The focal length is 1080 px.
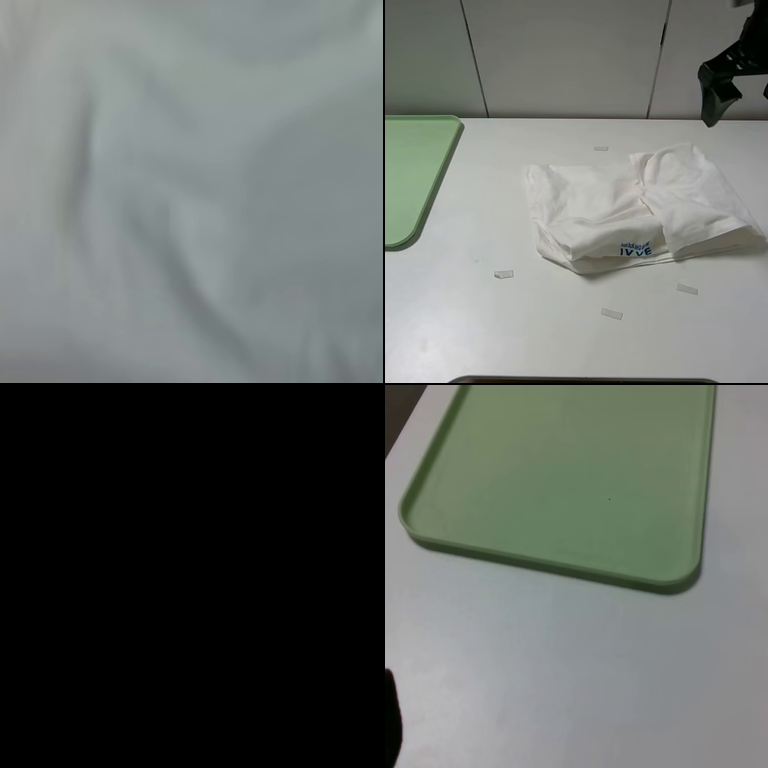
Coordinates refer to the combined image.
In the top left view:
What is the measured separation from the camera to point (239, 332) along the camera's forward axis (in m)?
0.313

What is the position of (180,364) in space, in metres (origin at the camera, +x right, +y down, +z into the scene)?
(-0.003, 0.049, 0.310)

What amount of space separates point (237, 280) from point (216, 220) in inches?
0.73

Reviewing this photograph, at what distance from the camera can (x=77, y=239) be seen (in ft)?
0.996

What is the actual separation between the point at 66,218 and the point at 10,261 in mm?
19

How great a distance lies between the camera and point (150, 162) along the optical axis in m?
0.307

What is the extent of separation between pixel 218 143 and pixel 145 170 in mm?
22

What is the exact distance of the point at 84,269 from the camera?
0.304 metres

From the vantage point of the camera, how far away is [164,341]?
30.8cm

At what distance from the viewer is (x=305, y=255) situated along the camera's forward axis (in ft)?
1.028

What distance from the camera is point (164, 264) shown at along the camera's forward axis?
30.6 cm

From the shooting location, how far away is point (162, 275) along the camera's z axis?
0.306 metres

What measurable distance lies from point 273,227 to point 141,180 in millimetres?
40

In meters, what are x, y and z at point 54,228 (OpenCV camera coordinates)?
(-0.037, 0.010, 0.303)
